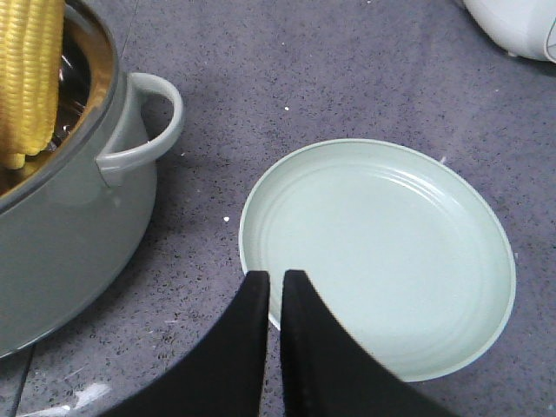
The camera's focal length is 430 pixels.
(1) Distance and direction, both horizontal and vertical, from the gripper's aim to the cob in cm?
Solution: 14 to the left, 7 up
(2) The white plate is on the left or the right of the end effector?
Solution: right
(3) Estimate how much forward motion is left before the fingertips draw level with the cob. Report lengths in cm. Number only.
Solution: 18
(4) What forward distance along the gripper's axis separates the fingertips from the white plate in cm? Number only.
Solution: 20
